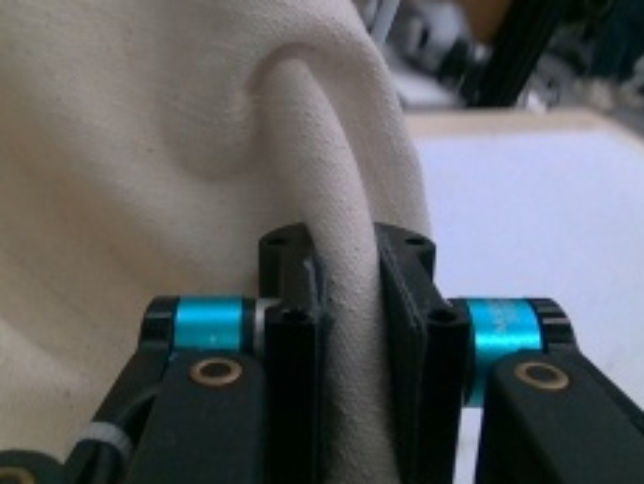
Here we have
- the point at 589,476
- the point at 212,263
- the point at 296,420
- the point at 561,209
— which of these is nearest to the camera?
the point at 589,476

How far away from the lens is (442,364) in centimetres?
7.9

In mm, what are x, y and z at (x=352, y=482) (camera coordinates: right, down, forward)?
(4, 33, 84)

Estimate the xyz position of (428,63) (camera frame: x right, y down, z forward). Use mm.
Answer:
(437, -738, 2563)

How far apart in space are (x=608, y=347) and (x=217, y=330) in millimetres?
359

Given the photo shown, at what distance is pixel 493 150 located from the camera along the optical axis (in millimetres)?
569

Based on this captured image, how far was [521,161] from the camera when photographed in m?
0.568

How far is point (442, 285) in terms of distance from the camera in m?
0.379

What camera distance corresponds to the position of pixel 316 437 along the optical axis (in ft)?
0.263

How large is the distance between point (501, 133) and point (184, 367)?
583 millimetres

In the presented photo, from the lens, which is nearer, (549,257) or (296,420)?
(296,420)

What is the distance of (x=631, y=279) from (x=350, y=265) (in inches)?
16.83

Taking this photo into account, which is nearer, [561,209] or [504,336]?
[504,336]

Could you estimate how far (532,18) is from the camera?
1.500 metres

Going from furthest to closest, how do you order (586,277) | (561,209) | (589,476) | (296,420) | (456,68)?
(456,68)
(561,209)
(586,277)
(296,420)
(589,476)

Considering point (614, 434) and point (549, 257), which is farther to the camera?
point (549, 257)

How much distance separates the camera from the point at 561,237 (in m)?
0.474

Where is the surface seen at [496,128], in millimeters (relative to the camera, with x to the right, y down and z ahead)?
(172, -113, 619)

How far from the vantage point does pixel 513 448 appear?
0.067 meters

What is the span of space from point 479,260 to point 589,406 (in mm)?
356

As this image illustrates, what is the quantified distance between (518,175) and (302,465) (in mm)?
498

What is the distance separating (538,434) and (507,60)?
64.49 inches

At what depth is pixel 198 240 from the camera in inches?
4.89
